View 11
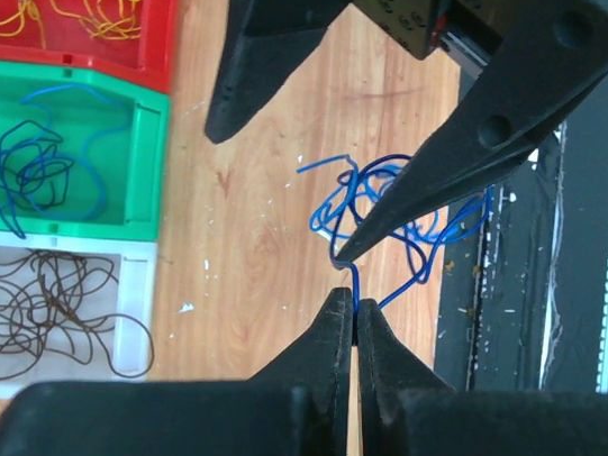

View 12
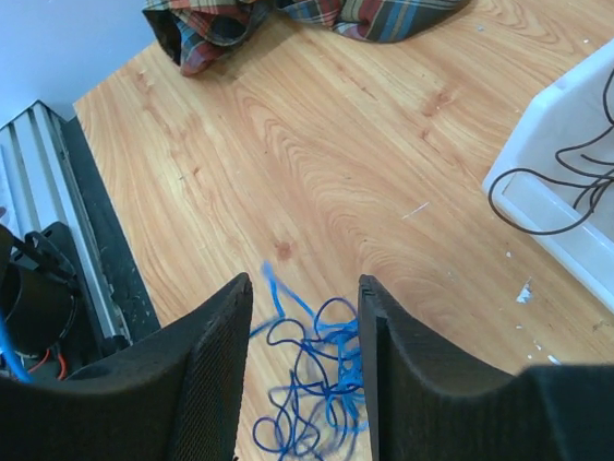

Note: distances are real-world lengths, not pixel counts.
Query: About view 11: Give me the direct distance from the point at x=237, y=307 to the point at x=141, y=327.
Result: The straight-line distance between the point at x=237, y=307 and the point at x=141, y=327 is 81 mm.
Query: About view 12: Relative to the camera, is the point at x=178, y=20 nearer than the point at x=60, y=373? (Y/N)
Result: N.
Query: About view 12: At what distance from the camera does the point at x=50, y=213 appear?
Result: The estimated depth of the point at x=50, y=213 from the camera is 487 mm.
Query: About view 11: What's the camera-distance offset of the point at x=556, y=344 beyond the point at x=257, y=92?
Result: How much farther the point at x=556, y=344 is than the point at x=257, y=92 from the camera: 237 mm.
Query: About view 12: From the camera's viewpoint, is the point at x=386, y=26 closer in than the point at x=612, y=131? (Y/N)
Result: N.
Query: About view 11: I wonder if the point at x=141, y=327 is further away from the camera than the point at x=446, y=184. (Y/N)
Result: Y.
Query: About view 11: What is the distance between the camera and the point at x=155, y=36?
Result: Along the camera's viewing axis, the point at x=155, y=36 is 407 mm out.
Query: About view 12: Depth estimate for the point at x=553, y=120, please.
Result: The z-distance from the camera to the point at x=553, y=120 is 257 mm.
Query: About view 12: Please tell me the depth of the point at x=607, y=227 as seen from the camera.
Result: Relative to the camera, the point at x=607, y=227 sits at a depth of 281 mm.
